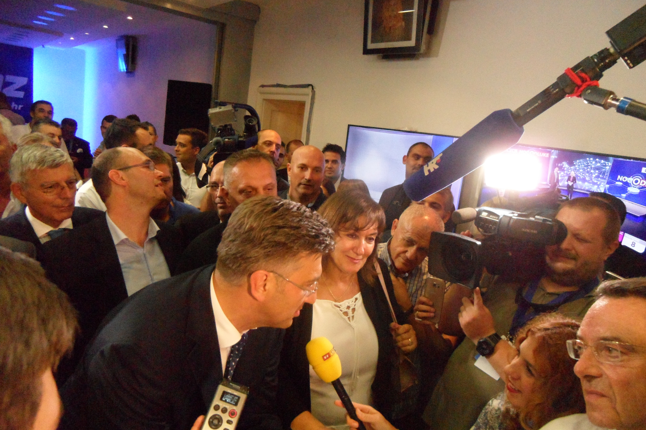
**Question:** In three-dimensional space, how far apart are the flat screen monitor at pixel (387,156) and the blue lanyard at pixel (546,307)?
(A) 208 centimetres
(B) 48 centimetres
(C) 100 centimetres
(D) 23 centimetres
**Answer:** A

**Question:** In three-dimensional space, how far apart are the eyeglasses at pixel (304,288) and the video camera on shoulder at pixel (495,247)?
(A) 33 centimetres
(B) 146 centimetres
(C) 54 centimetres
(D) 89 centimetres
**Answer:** C

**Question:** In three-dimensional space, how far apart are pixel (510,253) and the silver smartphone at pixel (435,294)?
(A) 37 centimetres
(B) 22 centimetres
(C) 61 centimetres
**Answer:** B

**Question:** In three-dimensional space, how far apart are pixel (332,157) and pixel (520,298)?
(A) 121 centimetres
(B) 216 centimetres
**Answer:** B

